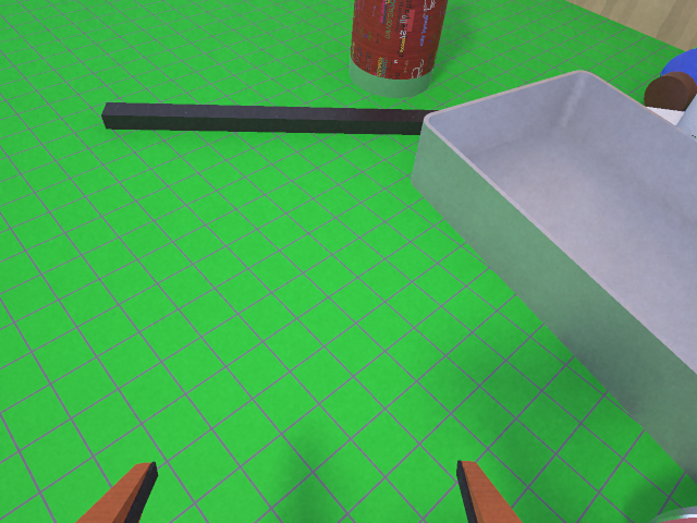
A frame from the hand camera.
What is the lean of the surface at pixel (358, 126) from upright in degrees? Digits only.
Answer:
0
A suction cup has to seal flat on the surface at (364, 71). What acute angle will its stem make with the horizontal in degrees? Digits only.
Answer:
1
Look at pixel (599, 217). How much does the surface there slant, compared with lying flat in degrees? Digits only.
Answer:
0
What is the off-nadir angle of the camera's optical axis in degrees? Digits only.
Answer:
41
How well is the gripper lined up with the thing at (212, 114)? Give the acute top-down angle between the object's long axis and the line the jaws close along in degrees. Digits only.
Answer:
4
